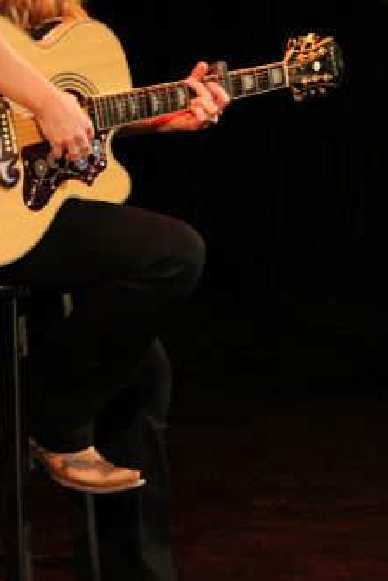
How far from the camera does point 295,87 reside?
831 cm

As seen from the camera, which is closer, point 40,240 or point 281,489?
point 40,240

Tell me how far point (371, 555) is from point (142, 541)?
5.92 ft

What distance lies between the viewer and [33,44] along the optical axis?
7.50 metres

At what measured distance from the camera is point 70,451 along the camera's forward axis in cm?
755

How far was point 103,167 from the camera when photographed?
7.67 meters

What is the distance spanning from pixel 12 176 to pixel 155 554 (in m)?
1.14

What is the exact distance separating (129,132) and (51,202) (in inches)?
27.7

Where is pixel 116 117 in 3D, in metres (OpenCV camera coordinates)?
(-0.16, -0.37, 7.68)

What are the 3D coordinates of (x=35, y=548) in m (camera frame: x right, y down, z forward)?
(-0.44, 0.71, 9.94)

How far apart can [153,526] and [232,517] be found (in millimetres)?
2446

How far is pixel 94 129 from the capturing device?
761cm

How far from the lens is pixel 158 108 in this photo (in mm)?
7805

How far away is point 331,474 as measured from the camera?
11519 millimetres

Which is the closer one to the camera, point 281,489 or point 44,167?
point 44,167

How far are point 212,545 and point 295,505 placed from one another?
855 mm

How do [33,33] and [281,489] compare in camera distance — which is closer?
[33,33]

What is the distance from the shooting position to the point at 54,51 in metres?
7.57

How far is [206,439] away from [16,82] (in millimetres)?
5480

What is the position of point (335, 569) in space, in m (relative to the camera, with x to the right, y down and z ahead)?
(0.37, 0.73, 9.44)

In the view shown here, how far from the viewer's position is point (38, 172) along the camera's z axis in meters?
7.38
